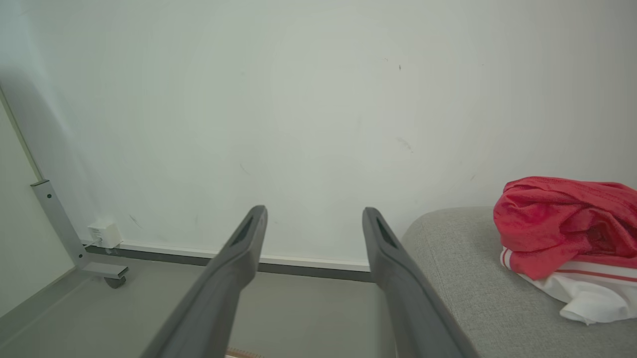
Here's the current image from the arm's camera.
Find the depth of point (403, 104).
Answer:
~532 mm
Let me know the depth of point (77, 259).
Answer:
~771 mm
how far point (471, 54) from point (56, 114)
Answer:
~1158 mm
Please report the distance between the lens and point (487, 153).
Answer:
~538 mm
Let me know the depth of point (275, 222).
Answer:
~737 mm
